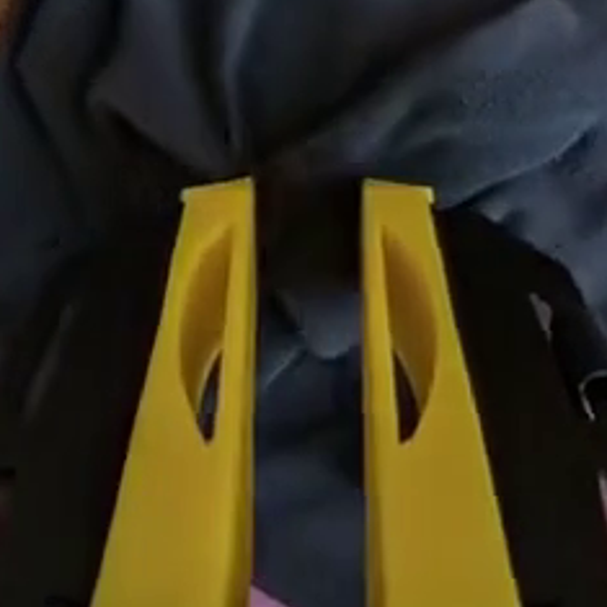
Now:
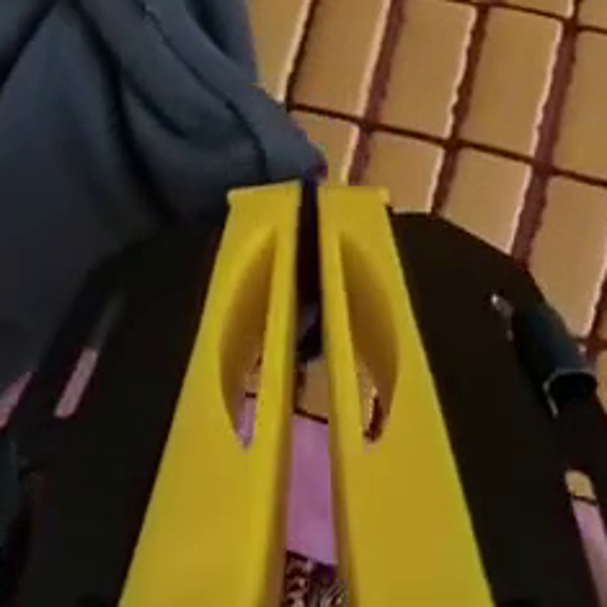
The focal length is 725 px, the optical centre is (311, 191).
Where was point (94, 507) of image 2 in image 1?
on the gripper
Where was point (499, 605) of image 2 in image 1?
on the gripper
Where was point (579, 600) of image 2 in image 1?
on the gripper
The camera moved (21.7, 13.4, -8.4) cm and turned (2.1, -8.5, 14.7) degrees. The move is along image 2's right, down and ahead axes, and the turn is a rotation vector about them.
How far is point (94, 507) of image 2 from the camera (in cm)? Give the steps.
In image 1: it moves with the camera, so can't triangulate
Depth ≈ 6.8 cm
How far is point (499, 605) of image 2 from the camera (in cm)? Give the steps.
In image 1: it moves with the camera, so can't triangulate
Depth ≈ 5.9 cm
